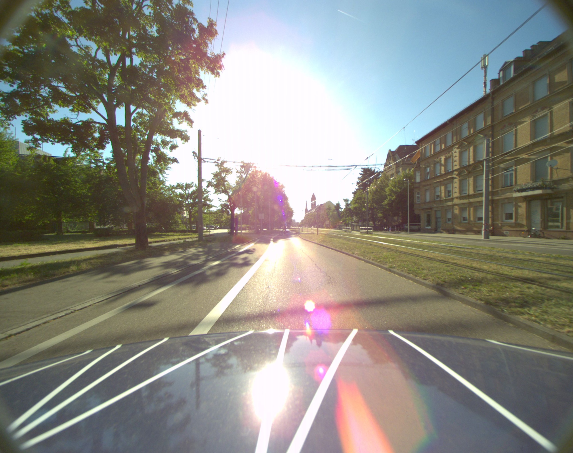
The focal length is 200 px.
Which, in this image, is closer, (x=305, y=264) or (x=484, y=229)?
(x=305, y=264)

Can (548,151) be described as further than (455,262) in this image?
Yes

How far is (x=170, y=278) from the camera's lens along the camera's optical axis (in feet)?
23.4

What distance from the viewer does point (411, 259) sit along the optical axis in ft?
27.6

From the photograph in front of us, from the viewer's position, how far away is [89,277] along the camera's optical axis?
22.0 feet

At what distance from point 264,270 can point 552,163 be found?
86.0ft

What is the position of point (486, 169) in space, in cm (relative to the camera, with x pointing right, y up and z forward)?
(1939, 581, 1963)

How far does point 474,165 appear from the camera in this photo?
80.5 ft

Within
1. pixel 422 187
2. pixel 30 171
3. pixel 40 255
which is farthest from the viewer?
pixel 422 187

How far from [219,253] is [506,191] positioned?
2913 centimetres

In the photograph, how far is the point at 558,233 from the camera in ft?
55.8

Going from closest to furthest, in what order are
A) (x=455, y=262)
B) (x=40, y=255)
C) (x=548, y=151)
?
(x=455, y=262), (x=40, y=255), (x=548, y=151)

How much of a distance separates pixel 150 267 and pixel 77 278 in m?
2.21

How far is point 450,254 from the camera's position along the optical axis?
9846 millimetres

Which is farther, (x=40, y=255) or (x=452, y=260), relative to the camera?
(x=40, y=255)

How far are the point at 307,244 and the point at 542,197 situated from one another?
21.6 meters

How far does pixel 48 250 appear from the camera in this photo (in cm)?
1092

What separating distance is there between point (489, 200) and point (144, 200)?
2905 centimetres

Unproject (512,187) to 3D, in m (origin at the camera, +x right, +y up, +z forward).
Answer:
(22.79, 4.13, 20.40)

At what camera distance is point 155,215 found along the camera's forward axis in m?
29.9

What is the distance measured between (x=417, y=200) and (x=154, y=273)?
40384 millimetres

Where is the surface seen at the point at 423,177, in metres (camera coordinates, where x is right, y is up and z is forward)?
(23.20, 8.64, 34.29)

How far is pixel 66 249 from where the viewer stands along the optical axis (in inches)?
456
